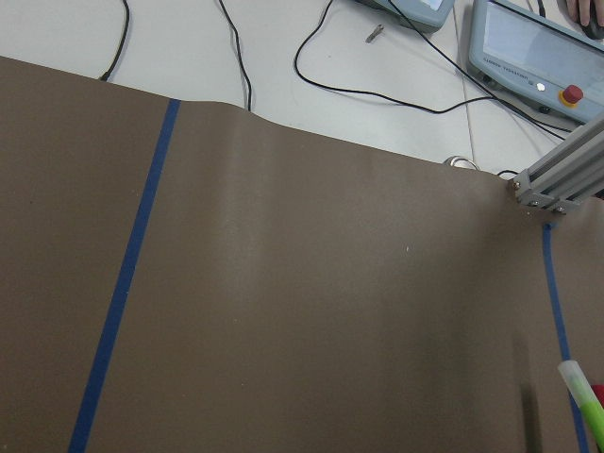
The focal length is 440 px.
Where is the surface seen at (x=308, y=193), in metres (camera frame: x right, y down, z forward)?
(0.006, -0.032, 0.412)

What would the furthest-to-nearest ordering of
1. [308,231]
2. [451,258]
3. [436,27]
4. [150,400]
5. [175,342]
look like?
1. [436,27]
2. [451,258]
3. [308,231]
4. [175,342]
5. [150,400]

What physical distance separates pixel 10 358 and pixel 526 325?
0.425 metres

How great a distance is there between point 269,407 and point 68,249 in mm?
192

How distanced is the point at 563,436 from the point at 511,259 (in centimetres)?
16.4

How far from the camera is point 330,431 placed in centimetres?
32.6

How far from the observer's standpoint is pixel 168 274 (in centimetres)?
34.4

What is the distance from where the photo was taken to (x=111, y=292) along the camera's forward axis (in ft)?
1.073

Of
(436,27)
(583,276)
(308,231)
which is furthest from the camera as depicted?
(436,27)

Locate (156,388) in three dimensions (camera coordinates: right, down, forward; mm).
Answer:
(-102, 112, 307)

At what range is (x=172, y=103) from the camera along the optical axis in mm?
415

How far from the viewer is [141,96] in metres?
0.408

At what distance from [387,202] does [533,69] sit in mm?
490

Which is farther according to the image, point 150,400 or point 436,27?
point 436,27

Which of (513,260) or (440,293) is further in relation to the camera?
(513,260)

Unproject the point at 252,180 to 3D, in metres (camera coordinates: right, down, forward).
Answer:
(-0.045, -0.044, 0.401)

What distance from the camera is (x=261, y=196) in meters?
0.397

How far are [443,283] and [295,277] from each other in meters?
0.142

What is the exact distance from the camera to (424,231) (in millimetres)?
429

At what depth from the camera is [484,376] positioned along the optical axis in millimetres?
380

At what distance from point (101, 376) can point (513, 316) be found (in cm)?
35.8

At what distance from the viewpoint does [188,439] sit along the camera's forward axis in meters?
0.299

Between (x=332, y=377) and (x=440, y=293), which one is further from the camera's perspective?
(x=440, y=293)
